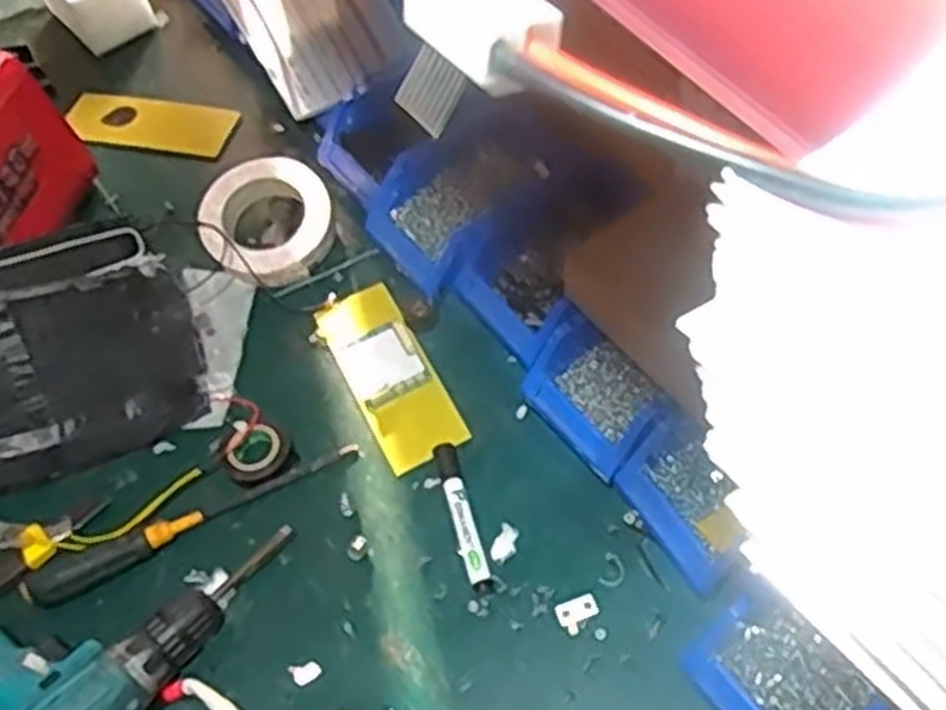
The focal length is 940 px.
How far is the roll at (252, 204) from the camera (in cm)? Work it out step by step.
Edges: (196, 221), (335, 221)
Actual span parallel to the image plane ~ 13.4 cm
Span in the image = 335 - 196 = 139 px
Depth = focal length * actual span / span in the image = 940 * 13.4 / 139 = 90.6 cm
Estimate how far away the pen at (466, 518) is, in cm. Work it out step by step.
Edges: (441, 444), (482, 591)
Actual span parallel to the image plane ~ 12.3 cm
Span in the image = sqrt((482 - 441)**2 + (591 - 444)**2) = 153 px
Depth = focal length * actual span / span in the image = 940 * 12.3 / 153 = 75.6 cm
